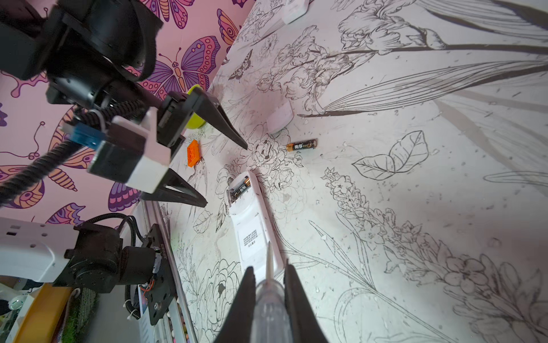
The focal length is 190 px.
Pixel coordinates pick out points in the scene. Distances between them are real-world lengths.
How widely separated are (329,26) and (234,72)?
0.852 ft

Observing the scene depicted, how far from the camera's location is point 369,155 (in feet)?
0.664

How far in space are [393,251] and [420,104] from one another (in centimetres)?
13.3

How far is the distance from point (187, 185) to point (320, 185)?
0.182m

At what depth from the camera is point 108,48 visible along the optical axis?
0.641 feet

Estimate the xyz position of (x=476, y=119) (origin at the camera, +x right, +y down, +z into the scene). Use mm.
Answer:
(168, -36, 156)

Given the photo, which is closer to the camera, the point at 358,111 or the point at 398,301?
the point at 398,301

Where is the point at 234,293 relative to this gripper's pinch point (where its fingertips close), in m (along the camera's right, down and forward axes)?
(-0.045, 0.106, 0.161)

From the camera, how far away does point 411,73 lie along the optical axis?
0.664ft

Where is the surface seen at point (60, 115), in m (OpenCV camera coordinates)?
(-0.505, -0.118, 0.467)

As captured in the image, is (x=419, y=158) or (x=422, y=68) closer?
(x=419, y=158)

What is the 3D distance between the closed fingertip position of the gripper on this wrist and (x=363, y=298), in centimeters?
12.1

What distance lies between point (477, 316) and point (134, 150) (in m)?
0.253

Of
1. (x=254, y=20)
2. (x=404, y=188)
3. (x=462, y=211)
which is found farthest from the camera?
(x=254, y=20)

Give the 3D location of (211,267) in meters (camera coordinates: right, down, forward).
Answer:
(-0.090, 0.147, 0.302)

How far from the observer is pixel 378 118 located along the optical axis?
20.9cm

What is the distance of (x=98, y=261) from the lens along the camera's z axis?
30.3cm

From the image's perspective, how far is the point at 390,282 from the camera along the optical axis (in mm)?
156

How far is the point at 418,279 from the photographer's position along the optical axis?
0.146 m

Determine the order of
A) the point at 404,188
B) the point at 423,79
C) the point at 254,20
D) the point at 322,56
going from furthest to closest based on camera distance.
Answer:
the point at 254,20 → the point at 322,56 → the point at 423,79 → the point at 404,188

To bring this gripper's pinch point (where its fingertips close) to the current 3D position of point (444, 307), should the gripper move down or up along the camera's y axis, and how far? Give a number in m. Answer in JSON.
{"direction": "down", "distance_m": 0.041}

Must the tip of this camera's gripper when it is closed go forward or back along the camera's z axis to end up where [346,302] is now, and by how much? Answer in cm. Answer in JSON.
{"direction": "forward", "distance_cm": 7.7}

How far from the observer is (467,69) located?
17.1 centimetres

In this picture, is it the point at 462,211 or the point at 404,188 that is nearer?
the point at 462,211

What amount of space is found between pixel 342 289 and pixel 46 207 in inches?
29.16

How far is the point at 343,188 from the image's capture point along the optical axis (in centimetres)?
20.8

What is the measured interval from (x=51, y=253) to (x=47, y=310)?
45.6 cm
